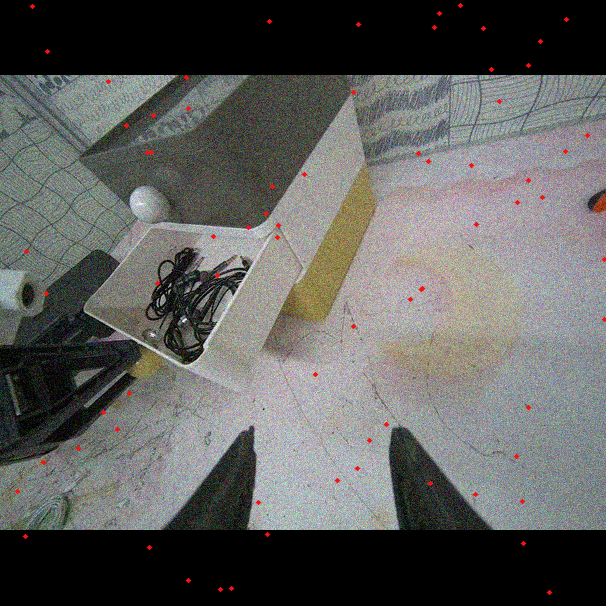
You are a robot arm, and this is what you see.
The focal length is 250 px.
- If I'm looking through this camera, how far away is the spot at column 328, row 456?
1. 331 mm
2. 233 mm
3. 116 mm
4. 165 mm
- 2. 233 mm
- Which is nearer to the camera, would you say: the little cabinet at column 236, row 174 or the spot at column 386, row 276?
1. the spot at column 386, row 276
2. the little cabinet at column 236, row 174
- 2. the little cabinet at column 236, row 174
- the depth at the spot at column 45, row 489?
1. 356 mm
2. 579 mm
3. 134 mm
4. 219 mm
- 1. 356 mm
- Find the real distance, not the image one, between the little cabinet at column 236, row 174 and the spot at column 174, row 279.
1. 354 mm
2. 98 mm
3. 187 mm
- 3. 187 mm
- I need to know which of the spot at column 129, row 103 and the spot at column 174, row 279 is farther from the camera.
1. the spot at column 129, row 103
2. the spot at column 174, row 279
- 1. the spot at column 129, row 103
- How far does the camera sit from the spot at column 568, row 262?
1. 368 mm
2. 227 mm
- 2. 227 mm
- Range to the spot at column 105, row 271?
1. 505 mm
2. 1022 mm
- 1. 505 mm
